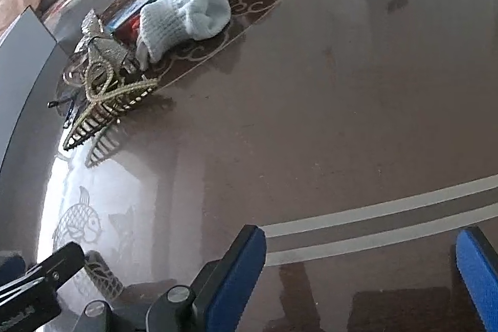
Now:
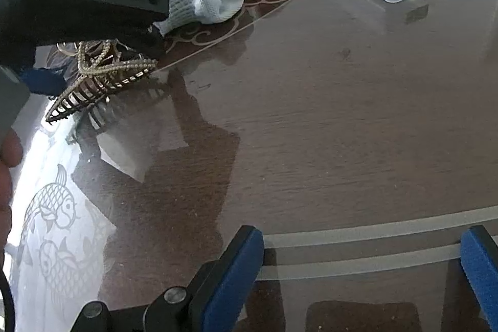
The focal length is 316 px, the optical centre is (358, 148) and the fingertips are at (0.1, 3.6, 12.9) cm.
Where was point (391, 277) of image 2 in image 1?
[378, 253]
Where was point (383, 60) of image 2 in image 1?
[364, 52]
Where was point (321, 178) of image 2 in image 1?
[316, 169]
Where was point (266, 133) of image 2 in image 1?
[264, 134]
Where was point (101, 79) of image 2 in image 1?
[109, 103]
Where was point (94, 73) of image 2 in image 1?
[102, 100]
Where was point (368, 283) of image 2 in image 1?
[358, 260]
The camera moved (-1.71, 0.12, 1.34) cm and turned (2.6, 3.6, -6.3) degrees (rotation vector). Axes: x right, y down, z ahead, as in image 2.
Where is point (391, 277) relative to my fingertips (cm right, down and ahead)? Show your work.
Match in image 1: (378, 253)
Lens distortion: small
Without the rotation = (378, 253) rotated by (-2.6, -3.6, 6.3) degrees = (346, 270)
Disparity in x = 346 - 391 = -45 px
Pixels from centre = 346 - 358 = -12 px
Depth = (focal length · move right - pixels from centre · move ahead) / disparity = (316 · (-1.71) - (-12) · 1.34) / (-45) = (-540.36 - (-16.08)) / (-45) = -524.28 / (-45) = 11.7 cm
Right of the camera ≈ 1.3 cm
Down from the camera ≈ 5.0 cm
From the fingertips = (right, down, depth) - fingertips = (1.3, 5.0, 11.7) - (0.1, 3.6, 12.9) = (1.2, 1.4, -1.2) cm
Would closing now pinch that exact spot? yes
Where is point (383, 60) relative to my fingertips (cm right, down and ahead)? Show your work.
Match in image 1: (364, 52)
Lens distortion: small
Without the rotation = (364, 52) rotated by (-2.6, -3.6, 6.3) degrees = (354, 68)
Disparity in x = 354 - 383 = -29 px
Pixels from centre = 354 - 358 = -4 px
Depth = (focal length · move right - pixels from centre · move ahead) / disparity = (316 · (-1.71) - (-4) · 1.34) / (-29) = (-540.36 - (-5.36)) / (-29) = -535 / (-29) = 18.4 cm
Right of the camera ≈ 1.5 cm
Down from the camera ≈ -5.3 cm
From the fingertips = (right, down, depth) - fingertips = (1.5, -5.3, 18.4) - (0.1, 3.6, 12.9) = (1.4, -8.9, 5.5) cm
Would closing now pinch that exact spot? no
